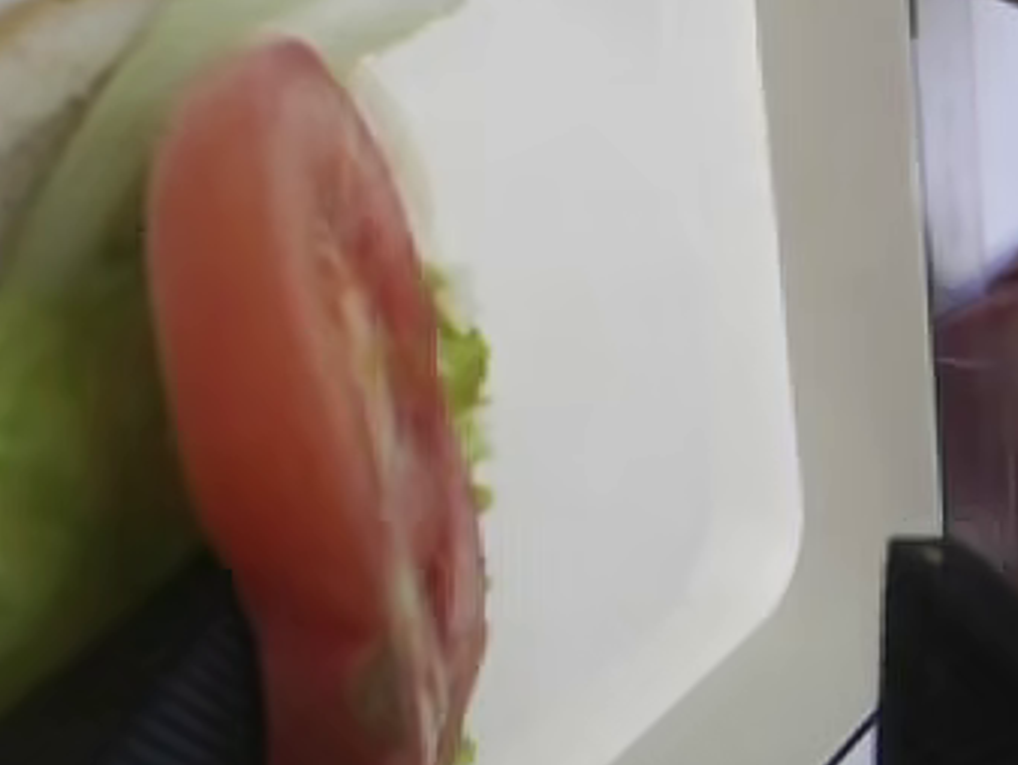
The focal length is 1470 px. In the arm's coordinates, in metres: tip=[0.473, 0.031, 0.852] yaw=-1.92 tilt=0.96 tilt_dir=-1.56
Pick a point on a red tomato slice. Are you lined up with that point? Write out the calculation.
Red tomato slice: at (314, 525)
Spot straight below the gripper: (96, 540)
Gap right in the image ≈ -0.023 m (measured parallel to the ground, though from here the point appears right of the landing spot)
Gap up in the image ≈ 0.014 m
Image right, in the arm's axes = (cos(yaw), sin(yaw)) = (cos(-1.92), sin(-1.92)) = (-0.342, -0.940)
Image up, in the arm's axes = (-sin(yaw), cos(yaw)) = (0.940, -0.342)
Move = gap right × image right + gap up × image up = -0.023 × (-0.342, -0.940) + 0.014 × (0.940, -0.342) = (0.021, 0.017) m
Goal = tip + move = (0.473, 0.031) + (0.021, 0.017) = (0.494, 0.048) m
Length of the move = √(0.021² + 0.017²) = 0.027 m
Lined up (within 0.02 m)? 0.027 ≥ 0.02, so no
